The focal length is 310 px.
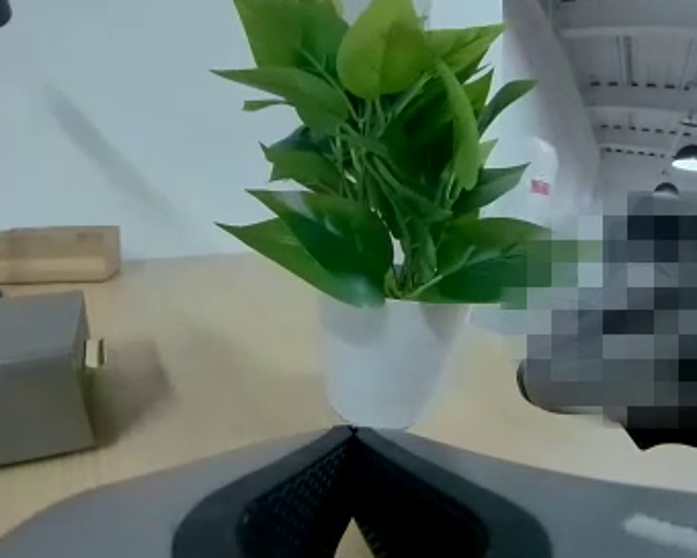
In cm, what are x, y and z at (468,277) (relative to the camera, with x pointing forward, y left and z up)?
(15.8, -6.4, 0.1)

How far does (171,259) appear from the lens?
601 mm

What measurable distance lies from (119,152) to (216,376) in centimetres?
56.1

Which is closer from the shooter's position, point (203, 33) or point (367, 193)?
point (367, 193)

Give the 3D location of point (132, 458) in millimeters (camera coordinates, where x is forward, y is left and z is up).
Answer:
(139, 123, -102)

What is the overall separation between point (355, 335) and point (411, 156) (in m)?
0.103

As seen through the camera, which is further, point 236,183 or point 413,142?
point 236,183

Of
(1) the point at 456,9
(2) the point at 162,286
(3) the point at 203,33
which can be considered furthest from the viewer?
(1) the point at 456,9

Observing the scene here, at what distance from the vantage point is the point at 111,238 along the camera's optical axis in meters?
0.445

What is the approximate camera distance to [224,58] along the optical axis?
1.973ft

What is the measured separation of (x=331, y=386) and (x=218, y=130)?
0.661 meters

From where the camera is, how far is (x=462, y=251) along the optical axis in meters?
0.160

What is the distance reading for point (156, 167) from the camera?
57.2cm

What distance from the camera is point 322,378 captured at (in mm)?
250

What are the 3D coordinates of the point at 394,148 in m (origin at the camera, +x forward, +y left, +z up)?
(0.146, -0.023, 0.065)

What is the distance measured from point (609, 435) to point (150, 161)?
0.813 metres

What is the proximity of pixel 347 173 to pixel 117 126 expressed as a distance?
62.2cm

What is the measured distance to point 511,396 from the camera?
23.9cm

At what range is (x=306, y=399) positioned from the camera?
8.70 inches

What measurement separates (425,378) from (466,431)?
0.057 metres

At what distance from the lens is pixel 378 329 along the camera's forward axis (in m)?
0.171

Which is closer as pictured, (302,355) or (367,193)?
(367,193)

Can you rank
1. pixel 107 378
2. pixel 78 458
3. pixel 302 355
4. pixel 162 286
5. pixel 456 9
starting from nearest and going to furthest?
pixel 78 458 → pixel 107 378 → pixel 302 355 → pixel 162 286 → pixel 456 9
